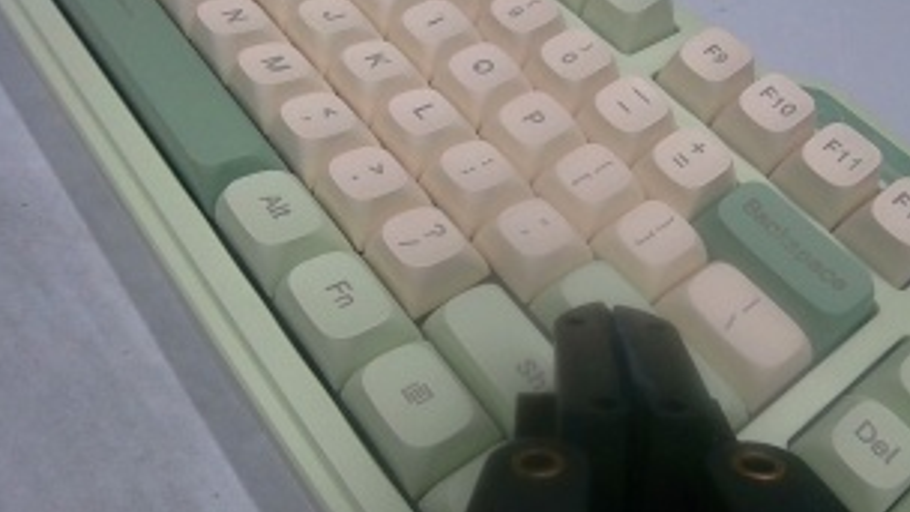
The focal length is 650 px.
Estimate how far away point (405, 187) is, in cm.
12.4
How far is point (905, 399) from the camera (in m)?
0.113
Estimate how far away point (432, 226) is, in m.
0.120
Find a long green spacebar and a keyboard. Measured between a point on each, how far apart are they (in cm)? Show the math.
Long green spacebar: pixel (214, 148), depth ≈ 12.4 cm
Keyboard: pixel (417, 163), depth ≈ 13.1 cm
Offset in the image plane ≈ 3.8 cm
Depth offset = 13.1 − 12.4 = 0.7 cm
Total distance = √(offset in the image plane² + depth offset²) = √(3.8² + 0.7²) = 3.9 cm
